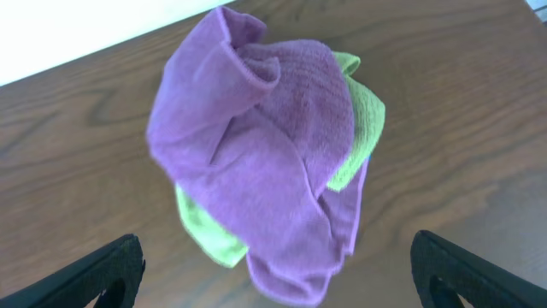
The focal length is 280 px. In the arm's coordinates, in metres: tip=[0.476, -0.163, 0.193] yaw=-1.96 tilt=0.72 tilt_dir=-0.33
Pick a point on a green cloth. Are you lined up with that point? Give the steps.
Green cloth: pixel (219, 243)
Going straight down, the gripper lands at: (281, 243)
Offset right in the picture ≈ -0.056 m
Offset up in the picture ≈ -0.001 m
Picture right, in the arm's axes = (cos(yaw), sin(yaw)) = (cos(-1.96), sin(-1.96)) = (-0.379, -0.925)
Picture up, in the arm's axes = (-sin(yaw), cos(yaw)) = (0.925, -0.379)
Move = offset right × picture right + offset up × picture up = -0.056 × (-0.379, -0.925) + (-0.001) × (0.925, -0.379) = (0.020, 0.052) m
New position = tip + move = (0.476, -0.163) + (0.020, 0.052) = (0.496, -0.111) m
Distance to move = √(0.020² + 0.052²) = 0.056 m
Lined up (within 0.02 m)? 0.056 ≥ 0.02, so no
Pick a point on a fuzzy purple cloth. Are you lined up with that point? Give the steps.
Fuzzy purple cloth: pixel (249, 133)
Going straight down, the gripper lands at: (281, 243)
Offset right in the picture ≈ -0.025 m
Offset up in the picture ≈ 0.086 m
Picture right, in the arm's axes = (cos(yaw), sin(yaw)) = (cos(-1.96), sin(-1.96)) = (-0.379, -0.925)
Picture up, in the arm's axes = (-sin(yaw), cos(yaw)) = (0.925, -0.379)
Move = offset right × picture right + offset up × picture up = -0.025 × (-0.379, -0.925) + 0.086 × (0.925, -0.379) = (0.089, -0.009) m
New position = tip + move = (0.476, -0.163) + (0.089, -0.009) = (0.565, -0.172) m
Distance to move = √(0.089² + (-0.009)²) = 0.089 m
Lined up (within 0.02 m)? 0.089 ≥ 0.02, so no
